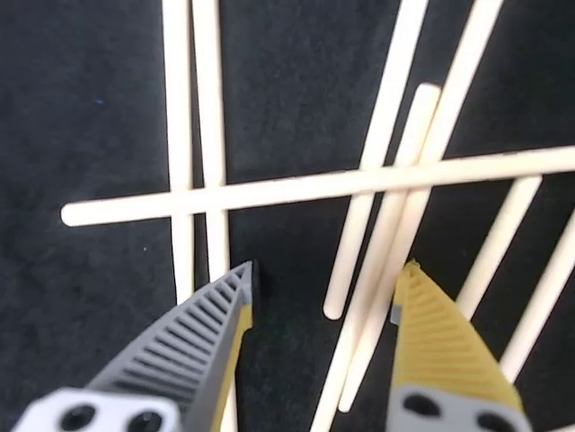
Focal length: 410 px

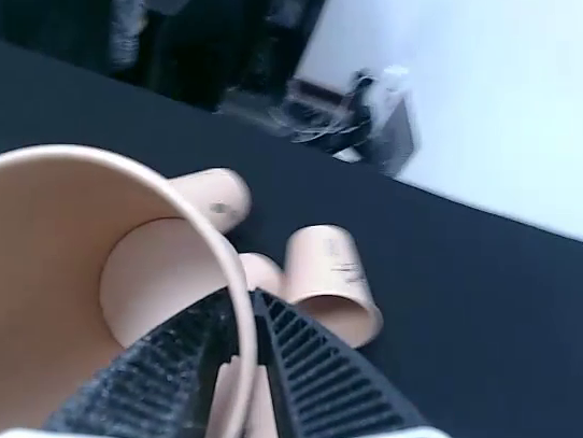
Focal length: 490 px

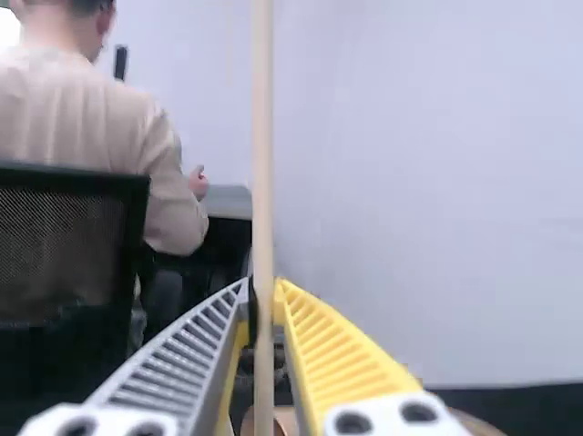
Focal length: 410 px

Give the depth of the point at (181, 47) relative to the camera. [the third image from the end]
0.09 m

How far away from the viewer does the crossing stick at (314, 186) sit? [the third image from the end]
0.10 m

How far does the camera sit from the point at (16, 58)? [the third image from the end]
0.10 m

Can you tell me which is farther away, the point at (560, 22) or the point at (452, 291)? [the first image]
the point at (452, 291)

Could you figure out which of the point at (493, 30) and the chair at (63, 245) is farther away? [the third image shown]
the point at (493, 30)

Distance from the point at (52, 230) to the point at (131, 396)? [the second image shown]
0.08 m

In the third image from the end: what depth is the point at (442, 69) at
0.10 m

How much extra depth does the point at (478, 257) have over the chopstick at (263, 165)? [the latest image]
0.82 m

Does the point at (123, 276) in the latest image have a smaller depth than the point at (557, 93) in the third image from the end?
nope

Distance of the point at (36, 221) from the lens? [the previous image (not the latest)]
0.14 m

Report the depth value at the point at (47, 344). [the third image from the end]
0.12 m

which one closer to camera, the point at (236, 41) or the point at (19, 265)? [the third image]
the point at (19, 265)

